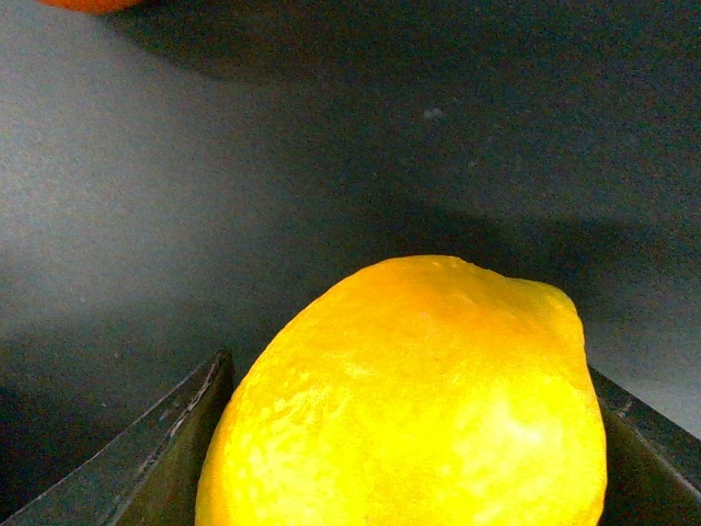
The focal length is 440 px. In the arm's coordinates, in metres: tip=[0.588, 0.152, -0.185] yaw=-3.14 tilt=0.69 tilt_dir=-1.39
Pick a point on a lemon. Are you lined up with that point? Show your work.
Lemon: pixel (405, 407)
Spot straight below the gripper: (384, 366)
Offset right in the picture ≈ 0.006 m
Offset up in the picture ≈ -0.003 m
Picture right, in the arm's axes = (cos(yaw), sin(yaw)) = (cos(-3.14), sin(-3.14)) = (-1.000, -0.002)
Picture up, in the arm's axes = (-sin(yaw), cos(yaw)) = (0.002, -1.000)
Move = offset right × picture right + offset up × picture up = 0.006 × (-1.000, -0.002) + (-0.003) × (0.002, -1.000) = (-0.006, 0.003) m
New position = tip + move = (0.588, 0.152) + (-0.006, 0.003) = (0.582, 0.155) m
Distance to move = √((-0.006)² + 0.003²) = 0.007 m
Lined up (within 0.02 m)? 0.007 < 0.02, so yes
